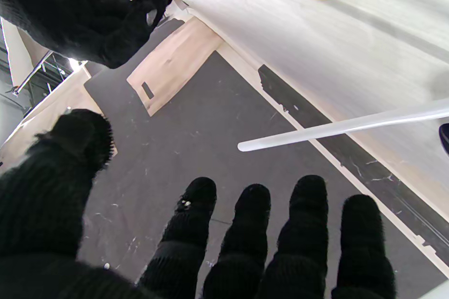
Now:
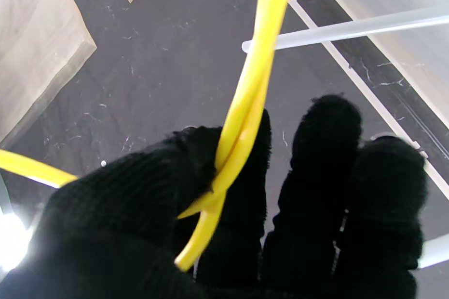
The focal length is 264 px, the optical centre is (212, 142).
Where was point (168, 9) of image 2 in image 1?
[181, 121]
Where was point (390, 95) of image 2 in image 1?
[383, 189]
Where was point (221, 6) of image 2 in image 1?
[226, 119]
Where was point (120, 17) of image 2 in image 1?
[140, 128]
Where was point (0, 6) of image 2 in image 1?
[40, 120]
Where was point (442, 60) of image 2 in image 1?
[417, 156]
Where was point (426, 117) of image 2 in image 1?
[422, 210]
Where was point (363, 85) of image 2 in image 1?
[357, 182]
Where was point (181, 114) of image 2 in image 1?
hidden
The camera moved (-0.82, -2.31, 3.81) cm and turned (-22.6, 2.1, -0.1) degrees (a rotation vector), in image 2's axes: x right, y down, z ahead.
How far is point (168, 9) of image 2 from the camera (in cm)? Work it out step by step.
Match in image 1: (181, 121)
Lens distortion: small
Corrected for the turn = (181, 121) rotated by (22.6, -2.1, 0.1) degrees = (167, 6)
Parallax in y = 6 - 9 = -3 px, too small to triangulate
Depth: about 64.1 cm
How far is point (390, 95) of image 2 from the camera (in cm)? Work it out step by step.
Match in image 1: (383, 189)
Lens distortion: small
Corrected for the turn = (383, 189) rotated by (22.6, -2.1, 0.1) degrees = (371, 84)
Parallax in x = 371 - 390 = -19 px
Pixels from centre = 371 - 212 = 159 px
Depth = (focal length * move right - pixels from centre * move ahead) / parallax = (264 * (-0.82) - 159 * 3.81) / (-19) = (-216.48 - 605.79) / (-19) = -822.27 / (-19) = 43.3 cm
